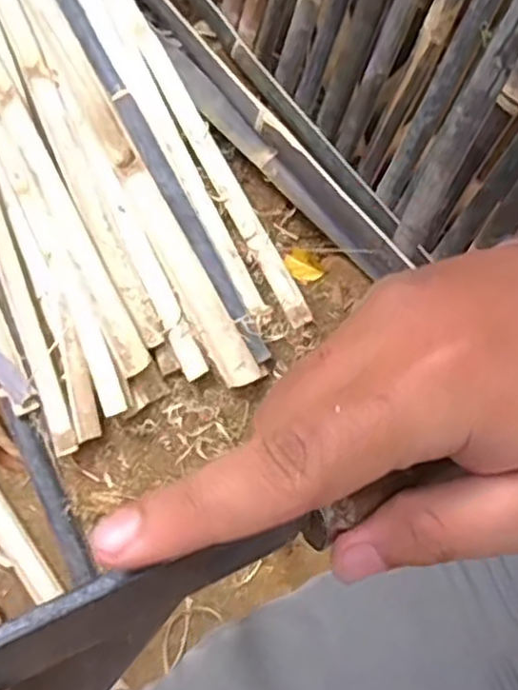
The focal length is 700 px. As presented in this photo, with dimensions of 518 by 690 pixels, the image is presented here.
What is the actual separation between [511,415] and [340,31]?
0.822 meters

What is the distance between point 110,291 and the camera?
955mm

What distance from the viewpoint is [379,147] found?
0.884m

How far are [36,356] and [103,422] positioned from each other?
12.5cm

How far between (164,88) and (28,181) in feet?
0.775

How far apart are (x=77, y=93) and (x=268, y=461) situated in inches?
40.20

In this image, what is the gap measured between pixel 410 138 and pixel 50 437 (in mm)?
580

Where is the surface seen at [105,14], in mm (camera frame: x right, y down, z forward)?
(-226, -496, 1102)

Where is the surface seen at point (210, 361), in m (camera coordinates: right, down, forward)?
(-0.059, 0.021, 0.906)

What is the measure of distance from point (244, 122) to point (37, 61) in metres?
0.334

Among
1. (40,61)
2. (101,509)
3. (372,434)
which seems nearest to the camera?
(372,434)

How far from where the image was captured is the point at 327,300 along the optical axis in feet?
3.060

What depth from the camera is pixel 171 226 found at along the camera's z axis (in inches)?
38.17

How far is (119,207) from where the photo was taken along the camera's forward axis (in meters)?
1.001

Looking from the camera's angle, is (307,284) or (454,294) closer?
(454,294)

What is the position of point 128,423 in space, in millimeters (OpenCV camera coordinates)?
(-164, 102, 919)

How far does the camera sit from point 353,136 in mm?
922

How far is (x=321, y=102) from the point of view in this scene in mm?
960

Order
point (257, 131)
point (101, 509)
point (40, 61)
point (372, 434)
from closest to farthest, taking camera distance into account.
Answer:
point (372, 434)
point (101, 509)
point (257, 131)
point (40, 61)

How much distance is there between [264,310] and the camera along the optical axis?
928mm

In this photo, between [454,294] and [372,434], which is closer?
[372,434]

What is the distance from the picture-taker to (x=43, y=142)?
3.452 feet

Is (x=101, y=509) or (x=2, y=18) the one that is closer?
(x=101, y=509)
